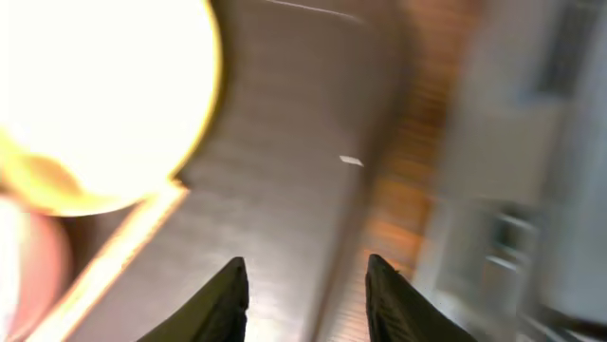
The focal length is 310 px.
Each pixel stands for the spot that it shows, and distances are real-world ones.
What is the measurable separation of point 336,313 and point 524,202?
0.404 feet

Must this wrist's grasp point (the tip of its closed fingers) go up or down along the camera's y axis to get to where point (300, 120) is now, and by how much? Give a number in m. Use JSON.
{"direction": "up", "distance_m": 0.066}

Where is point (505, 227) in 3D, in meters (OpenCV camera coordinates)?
(0.113, 0.032, 0.168)

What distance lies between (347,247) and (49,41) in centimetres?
25.8

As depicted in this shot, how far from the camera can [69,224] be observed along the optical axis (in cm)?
21.9

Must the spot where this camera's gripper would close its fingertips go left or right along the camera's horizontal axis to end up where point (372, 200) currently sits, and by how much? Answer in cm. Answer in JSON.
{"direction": "right", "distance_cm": 4.3}

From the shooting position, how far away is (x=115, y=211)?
214 mm

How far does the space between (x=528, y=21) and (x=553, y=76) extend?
1.34 inches

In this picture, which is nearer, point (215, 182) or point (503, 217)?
point (503, 217)

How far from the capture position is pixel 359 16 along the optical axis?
0.191 meters

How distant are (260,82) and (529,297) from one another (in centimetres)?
19.8

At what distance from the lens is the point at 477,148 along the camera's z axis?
0.174m

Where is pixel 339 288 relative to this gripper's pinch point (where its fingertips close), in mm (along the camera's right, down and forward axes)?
(23, 36, 89)

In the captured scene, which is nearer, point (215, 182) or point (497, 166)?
point (497, 166)

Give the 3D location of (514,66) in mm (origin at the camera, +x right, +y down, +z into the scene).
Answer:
(121, -58, 172)

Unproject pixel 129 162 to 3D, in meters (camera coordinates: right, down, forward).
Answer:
(-0.118, -0.005, 0.211)

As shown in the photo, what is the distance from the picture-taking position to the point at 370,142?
185mm

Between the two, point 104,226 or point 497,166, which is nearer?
point 497,166

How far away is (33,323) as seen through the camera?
0.201 metres

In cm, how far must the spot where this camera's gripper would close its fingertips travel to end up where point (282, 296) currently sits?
10.5

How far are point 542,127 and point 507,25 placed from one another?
62 mm

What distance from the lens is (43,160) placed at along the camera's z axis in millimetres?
220

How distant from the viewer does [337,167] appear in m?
0.188

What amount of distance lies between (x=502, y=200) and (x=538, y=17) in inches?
4.10

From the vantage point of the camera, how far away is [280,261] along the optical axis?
19.1 centimetres
